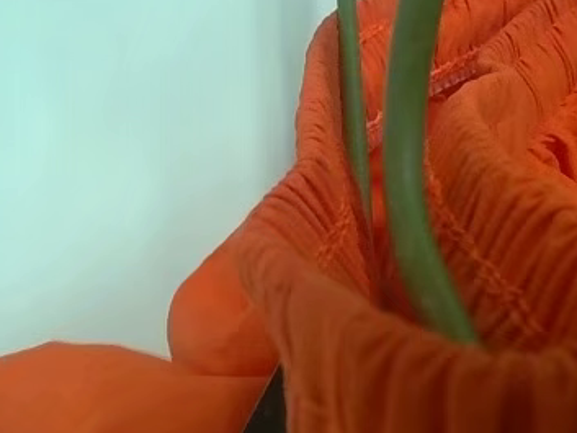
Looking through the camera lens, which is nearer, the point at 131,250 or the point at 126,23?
the point at 131,250

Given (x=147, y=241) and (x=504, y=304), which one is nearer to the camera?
(x=504, y=304)

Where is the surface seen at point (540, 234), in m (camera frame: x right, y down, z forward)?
(0.028, 0.002, 0.070)

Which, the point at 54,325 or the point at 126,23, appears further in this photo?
the point at 126,23

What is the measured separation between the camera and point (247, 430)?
75 mm

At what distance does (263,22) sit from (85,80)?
8.2cm

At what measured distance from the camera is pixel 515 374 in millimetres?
62

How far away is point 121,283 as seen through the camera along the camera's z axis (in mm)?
220

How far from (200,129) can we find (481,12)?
138 mm

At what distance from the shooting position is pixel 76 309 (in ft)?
0.715

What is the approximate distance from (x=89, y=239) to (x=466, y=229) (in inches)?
7.25

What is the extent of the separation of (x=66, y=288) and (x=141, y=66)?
11.0 cm

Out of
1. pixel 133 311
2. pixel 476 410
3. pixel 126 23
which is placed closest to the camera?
pixel 476 410

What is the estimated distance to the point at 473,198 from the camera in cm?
7.6

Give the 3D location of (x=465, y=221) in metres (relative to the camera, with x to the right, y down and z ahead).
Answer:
(0.021, 0.001, 0.076)

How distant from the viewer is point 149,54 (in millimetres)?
289

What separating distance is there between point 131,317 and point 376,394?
159 millimetres

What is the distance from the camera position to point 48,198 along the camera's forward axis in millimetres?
251

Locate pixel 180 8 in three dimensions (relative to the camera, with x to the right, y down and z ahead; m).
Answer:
(-0.049, -0.096, 0.305)

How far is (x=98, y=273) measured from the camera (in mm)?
225

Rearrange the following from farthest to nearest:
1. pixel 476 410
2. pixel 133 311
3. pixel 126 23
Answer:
pixel 126 23 → pixel 133 311 → pixel 476 410

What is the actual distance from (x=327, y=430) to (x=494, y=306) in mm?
23

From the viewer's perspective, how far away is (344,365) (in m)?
0.067
